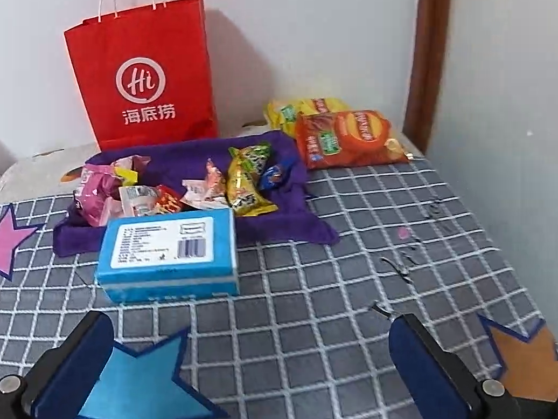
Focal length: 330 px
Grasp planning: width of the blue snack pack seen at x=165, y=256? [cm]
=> 9.9 centimetres
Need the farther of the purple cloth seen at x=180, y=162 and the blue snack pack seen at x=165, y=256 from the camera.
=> the purple cloth
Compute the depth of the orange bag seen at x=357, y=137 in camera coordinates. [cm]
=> 52.5 centimetres
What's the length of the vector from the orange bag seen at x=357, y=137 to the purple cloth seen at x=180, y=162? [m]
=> 0.304 metres
